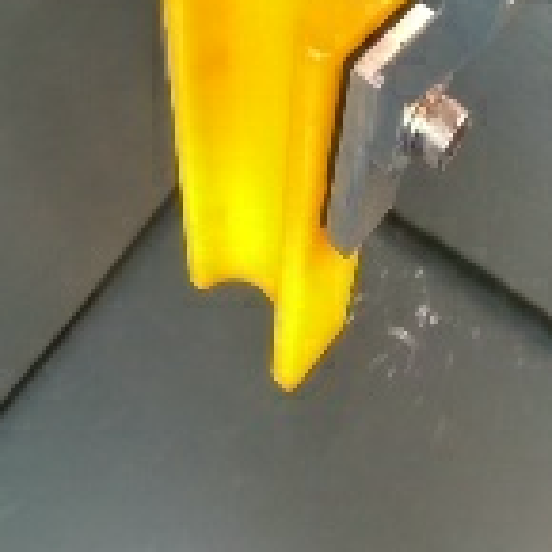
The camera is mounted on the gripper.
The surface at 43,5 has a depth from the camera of 27.4 centimetres.
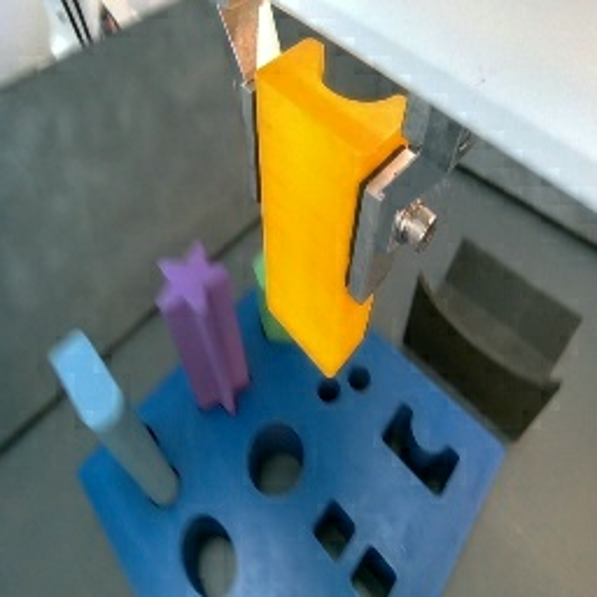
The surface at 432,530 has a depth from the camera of 24.3 centimetres.
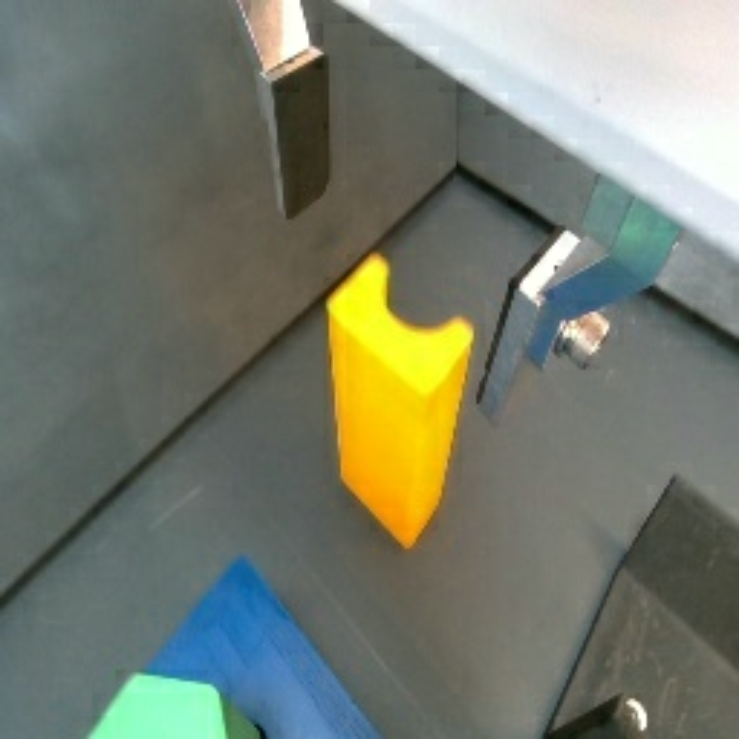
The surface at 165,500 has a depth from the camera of 24.2 centimetres.
